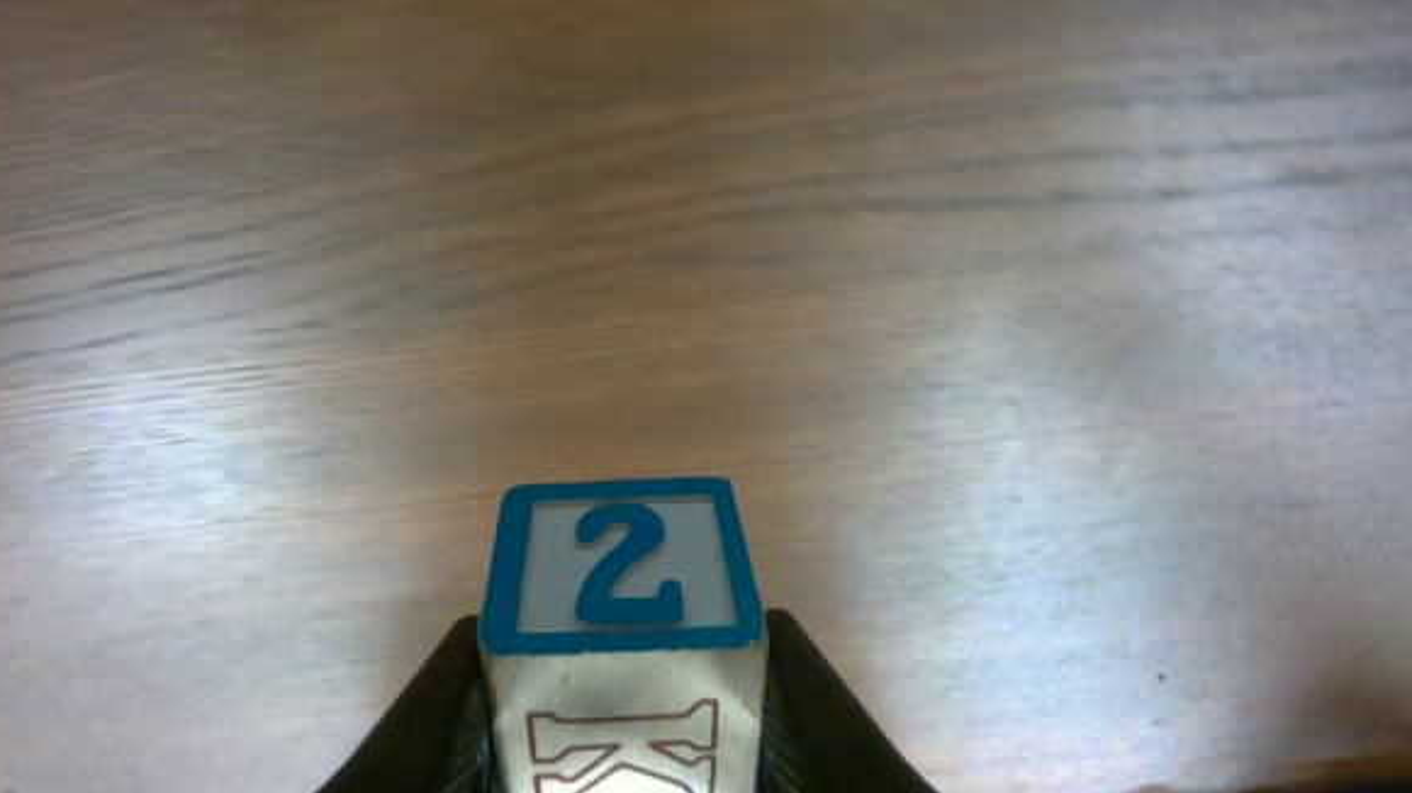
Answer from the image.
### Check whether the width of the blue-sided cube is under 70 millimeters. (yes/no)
Yes.

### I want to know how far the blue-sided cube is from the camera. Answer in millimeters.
88 millimeters.

